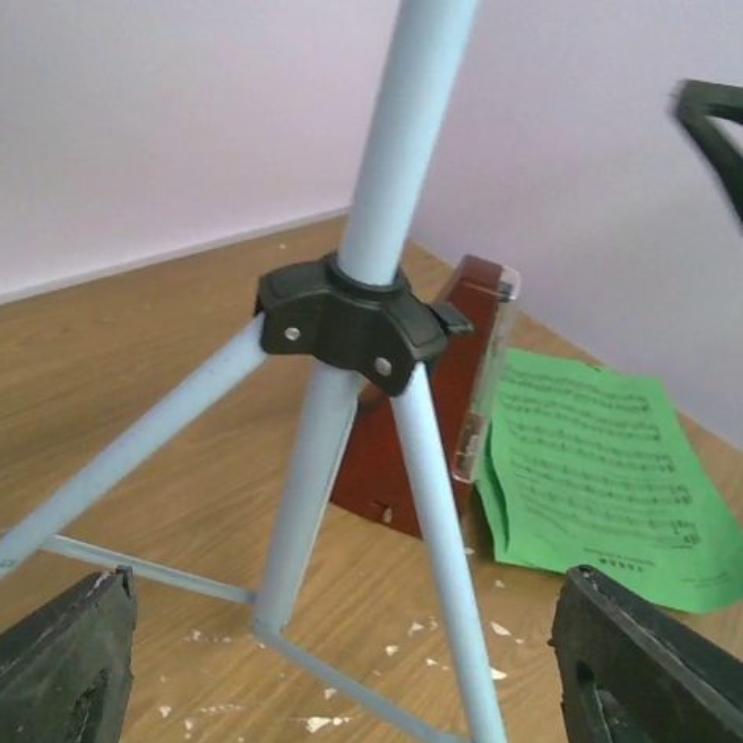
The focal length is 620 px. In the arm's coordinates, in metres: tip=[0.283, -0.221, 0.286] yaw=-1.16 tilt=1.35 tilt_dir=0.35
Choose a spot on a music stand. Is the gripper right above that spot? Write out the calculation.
Music stand: pixel (344, 308)
Going straight down, the gripper lands: below the picture
Error right in the picture ≈ 0.005 m
Error up in the picture ≈ 0.109 m
Picture right, in the arm's axes = (cos(yaw), sin(yaw)) = (cos(-1.16), sin(-1.16)) = (0.399, -0.917)
Picture up, in the arm's axes = (-sin(yaw), cos(yaw)) = (0.917, 0.399)
Move = error right * picture right + error up * picture up = 0.005 * (0.399, -0.917) + 0.109 * (0.917, 0.399) = (0.102, 0.039) m
Target = tip + move = (0.283, -0.221) + (0.102, 0.039) = (0.385, -0.182) m
Length of the move = sqrt(0.102^2 + 0.039^2) = 0.109 m
Lined up (within 0.02 m)? 0.109 >= 0.02, so no
